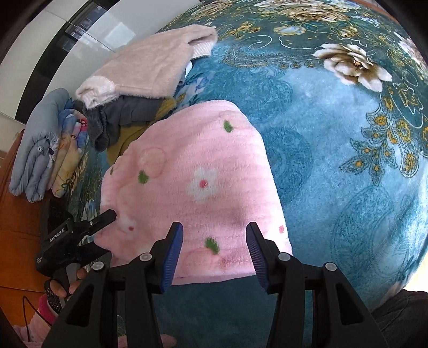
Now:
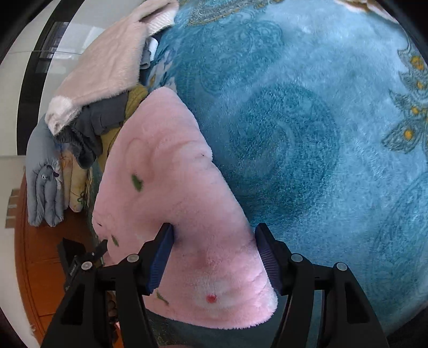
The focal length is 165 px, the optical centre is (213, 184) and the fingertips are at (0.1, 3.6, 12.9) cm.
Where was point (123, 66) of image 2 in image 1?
[169, 77]
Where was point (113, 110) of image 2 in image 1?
[145, 110]
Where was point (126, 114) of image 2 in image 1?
[155, 117]
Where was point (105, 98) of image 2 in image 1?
[144, 97]
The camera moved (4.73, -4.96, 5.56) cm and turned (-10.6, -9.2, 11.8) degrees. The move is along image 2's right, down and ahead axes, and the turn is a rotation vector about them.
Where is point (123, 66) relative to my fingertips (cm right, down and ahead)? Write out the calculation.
Same point in image 1: (169, 77)
Lens distortion: too large to triangulate
Depth ≈ 17.6 cm
Right of the camera ≈ -13.9 cm
Down from the camera ≈ -18.1 cm
From the fingertips = (right, down, depth) - fingertips = (-13.9, -18.1, 17.6) - (0.1, 3.6, 12.9) = (-14.0, -21.7, 4.7) cm
Between the fingers? no
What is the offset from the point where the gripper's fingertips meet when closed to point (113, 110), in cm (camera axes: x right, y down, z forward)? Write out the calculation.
Same point in image 1: (145, 110)
Lens distortion: too large to triangulate
Depth ≈ 21.9 cm
Right of the camera ≈ -16.8 cm
Down from the camera ≈ -12.3 cm
From the fingertips = (right, down, depth) - fingertips = (-16.8, -12.3, 21.9) - (0.1, 3.6, 12.9) = (-16.9, -15.9, 9.0) cm
Between the fingers? no
